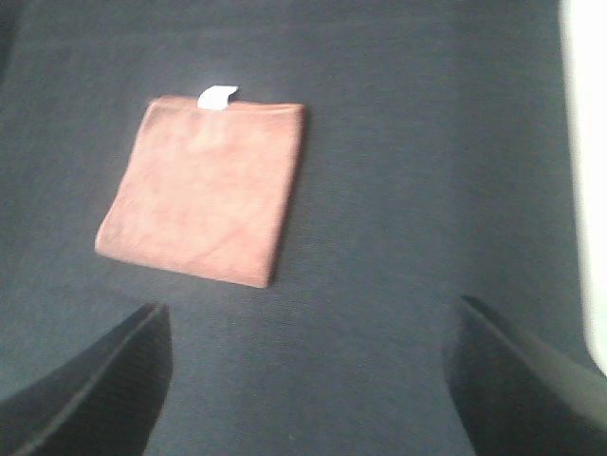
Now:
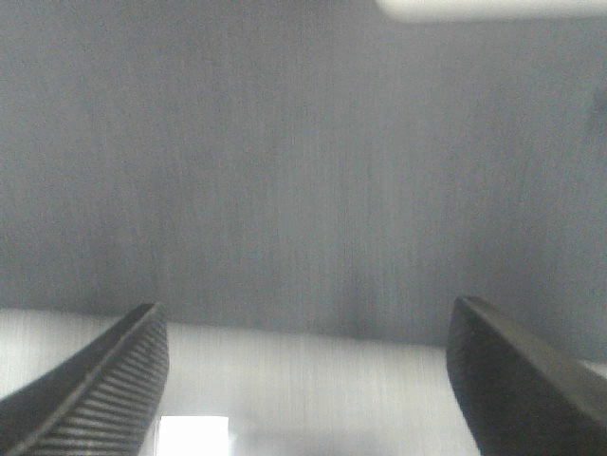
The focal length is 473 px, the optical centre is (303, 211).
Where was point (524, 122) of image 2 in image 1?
out of view
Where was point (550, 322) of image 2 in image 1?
out of view
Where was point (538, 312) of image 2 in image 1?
out of view
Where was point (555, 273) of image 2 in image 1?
out of view
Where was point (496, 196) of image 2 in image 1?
out of view
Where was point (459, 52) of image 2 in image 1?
out of view
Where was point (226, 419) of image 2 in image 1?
out of view
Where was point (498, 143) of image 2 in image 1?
out of view
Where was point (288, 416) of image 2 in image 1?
out of view
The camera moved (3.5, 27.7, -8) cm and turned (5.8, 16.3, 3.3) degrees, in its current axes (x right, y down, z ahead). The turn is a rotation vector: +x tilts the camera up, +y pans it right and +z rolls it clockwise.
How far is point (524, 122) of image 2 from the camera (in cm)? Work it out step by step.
In image 1: out of view, so can't triangulate
Depth ≈ 37.5 cm
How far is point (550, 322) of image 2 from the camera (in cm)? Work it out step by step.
In image 1: out of view, so can't triangulate
Depth ≈ 32.0 cm
